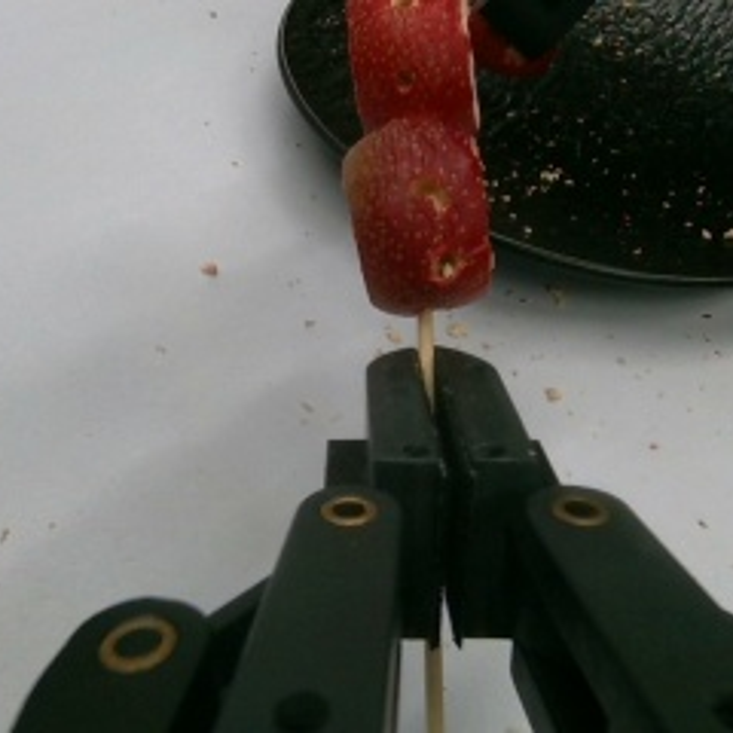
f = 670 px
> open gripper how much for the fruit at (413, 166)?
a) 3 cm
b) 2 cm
b
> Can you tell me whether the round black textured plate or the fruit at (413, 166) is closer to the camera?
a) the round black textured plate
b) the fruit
b
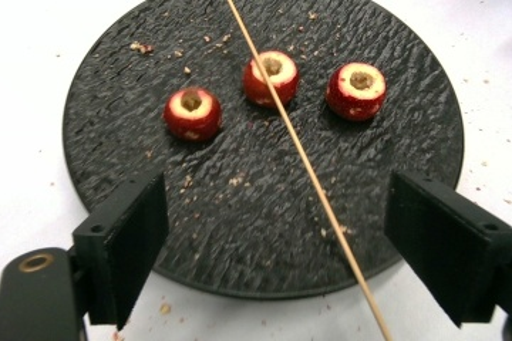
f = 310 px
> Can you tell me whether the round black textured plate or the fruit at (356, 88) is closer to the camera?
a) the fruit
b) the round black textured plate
b
